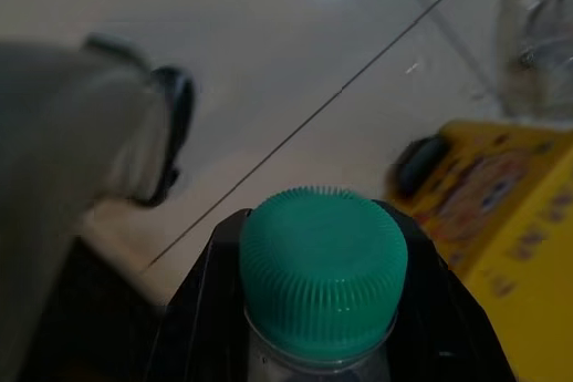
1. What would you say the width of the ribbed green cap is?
Something like 2.5 centimeters.
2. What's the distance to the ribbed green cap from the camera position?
Roughly 6.8 centimeters from the viewpoint.
